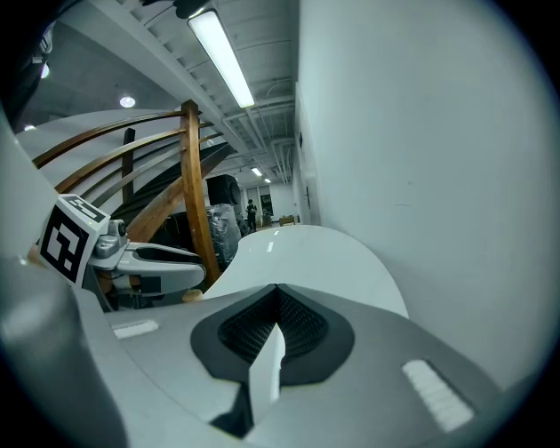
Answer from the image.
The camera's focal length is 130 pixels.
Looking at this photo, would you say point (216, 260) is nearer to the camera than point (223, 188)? Yep.
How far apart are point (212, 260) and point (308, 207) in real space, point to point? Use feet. Around 4.9 ft, point to point.
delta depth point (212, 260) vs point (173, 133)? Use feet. By about 1.4 ft.
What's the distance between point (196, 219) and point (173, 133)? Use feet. I get 2.8 ft.
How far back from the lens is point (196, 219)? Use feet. Around 3.9 ft.
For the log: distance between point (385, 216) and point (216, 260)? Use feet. Around 5.1 ft, point to point.
